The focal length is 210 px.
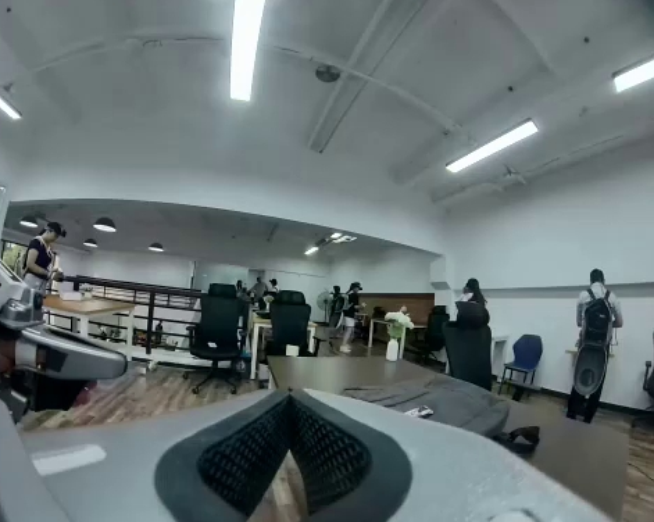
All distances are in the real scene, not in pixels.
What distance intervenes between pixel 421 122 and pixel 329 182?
156.1 cm

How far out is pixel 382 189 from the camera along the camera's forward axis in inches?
143.90

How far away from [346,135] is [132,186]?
3.09m

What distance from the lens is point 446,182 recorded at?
11.945 ft

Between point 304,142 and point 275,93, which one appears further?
point 304,142

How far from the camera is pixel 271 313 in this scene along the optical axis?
2.28 meters

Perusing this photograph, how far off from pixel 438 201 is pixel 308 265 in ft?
10.58

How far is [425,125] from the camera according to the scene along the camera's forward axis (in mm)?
2628

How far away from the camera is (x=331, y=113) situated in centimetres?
250.4

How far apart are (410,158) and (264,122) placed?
7.793ft

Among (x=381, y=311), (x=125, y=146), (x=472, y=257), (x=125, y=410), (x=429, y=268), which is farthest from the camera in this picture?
(x=381, y=311)

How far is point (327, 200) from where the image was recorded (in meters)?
3.14

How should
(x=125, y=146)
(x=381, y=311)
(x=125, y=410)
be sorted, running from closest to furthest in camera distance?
(x=125, y=410), (x=125, y=146), (x=381, y=311)

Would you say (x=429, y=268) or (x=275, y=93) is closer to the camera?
(x=275, y=93)

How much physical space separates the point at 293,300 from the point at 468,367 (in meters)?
1.85

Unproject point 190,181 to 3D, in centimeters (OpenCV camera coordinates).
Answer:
(-175.4, -111.8, 236.5)

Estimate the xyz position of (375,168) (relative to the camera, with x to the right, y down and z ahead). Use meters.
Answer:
(0.890, -1.647, 3.681)

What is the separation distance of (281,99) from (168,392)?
11.669ft

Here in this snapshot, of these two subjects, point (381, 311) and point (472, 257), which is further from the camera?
point (381, 311)

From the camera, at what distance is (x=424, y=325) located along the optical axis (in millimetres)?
4274

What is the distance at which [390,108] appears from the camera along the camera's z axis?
243.6cm

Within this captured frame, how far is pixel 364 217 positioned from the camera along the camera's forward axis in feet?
11.04

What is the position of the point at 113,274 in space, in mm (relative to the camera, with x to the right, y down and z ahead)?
(-5389, 175, 3681)
